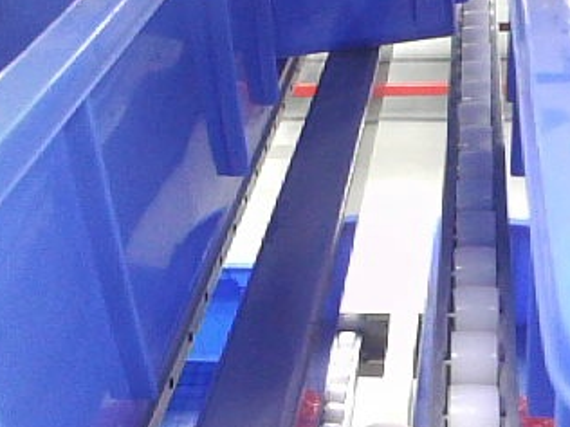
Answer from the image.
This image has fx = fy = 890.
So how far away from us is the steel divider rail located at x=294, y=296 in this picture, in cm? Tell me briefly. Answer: Roughly 43.5 cm from the viewpoint.
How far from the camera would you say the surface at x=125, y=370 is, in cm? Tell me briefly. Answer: 34.8 cm from the camera.
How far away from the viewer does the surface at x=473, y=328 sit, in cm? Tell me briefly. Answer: It's 40.9 cm away.
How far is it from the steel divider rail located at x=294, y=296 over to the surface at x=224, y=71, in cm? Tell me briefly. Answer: I'd say 12.5 cm.
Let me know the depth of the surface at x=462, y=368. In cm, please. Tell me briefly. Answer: 38.7 cm.
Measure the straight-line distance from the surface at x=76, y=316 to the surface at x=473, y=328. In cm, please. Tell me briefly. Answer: I'd say 19.0 cm.
